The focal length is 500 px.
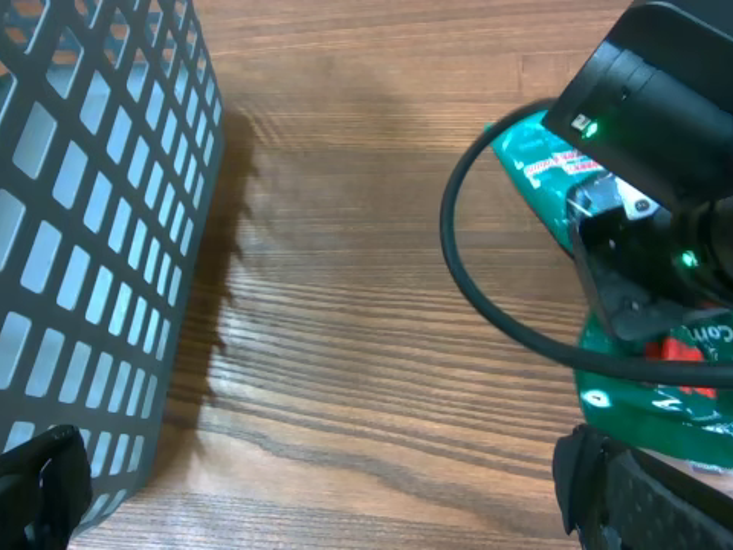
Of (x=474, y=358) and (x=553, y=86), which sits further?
(x=553, y=86)

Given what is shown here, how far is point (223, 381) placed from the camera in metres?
0.35

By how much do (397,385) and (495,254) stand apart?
12.0 centimetres

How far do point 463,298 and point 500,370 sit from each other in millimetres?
56

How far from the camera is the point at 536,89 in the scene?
423 mm

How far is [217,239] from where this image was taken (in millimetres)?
394

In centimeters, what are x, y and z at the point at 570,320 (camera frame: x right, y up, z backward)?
(13.9, -3.1, -35.0)

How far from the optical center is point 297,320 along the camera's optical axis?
36.4cm

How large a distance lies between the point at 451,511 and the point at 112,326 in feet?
0.75

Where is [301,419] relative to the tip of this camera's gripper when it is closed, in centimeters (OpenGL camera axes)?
(-3.7, -6.5, -24.4)

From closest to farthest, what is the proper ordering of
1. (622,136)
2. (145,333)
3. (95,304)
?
(622,136), (95,304), (145,333)

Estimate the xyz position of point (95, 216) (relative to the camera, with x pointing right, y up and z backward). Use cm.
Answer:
(-12.2, 2.7, -21.5)

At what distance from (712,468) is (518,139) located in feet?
0.81

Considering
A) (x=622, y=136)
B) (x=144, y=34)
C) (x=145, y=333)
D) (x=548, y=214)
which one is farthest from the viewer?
(x=548, y=214)

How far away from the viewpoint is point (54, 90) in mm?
178

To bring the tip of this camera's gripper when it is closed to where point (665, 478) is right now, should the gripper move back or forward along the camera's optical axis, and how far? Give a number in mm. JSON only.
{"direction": "back", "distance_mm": 20}

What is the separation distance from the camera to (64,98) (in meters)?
0.19

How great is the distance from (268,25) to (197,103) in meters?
0.20

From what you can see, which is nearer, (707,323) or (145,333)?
(145,333)

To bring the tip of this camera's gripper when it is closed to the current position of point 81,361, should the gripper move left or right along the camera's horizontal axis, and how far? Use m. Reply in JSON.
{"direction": "left", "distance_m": 0.122}

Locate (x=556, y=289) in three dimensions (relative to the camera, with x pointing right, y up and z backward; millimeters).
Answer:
(133, -10, -358)

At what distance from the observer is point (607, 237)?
10.01 inches

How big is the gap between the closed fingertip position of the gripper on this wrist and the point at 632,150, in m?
0.14

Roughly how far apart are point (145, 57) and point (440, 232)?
0.740ft

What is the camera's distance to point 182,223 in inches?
12.73

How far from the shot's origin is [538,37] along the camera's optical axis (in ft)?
1.45

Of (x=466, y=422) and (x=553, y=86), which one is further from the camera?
(x=553, y=86)
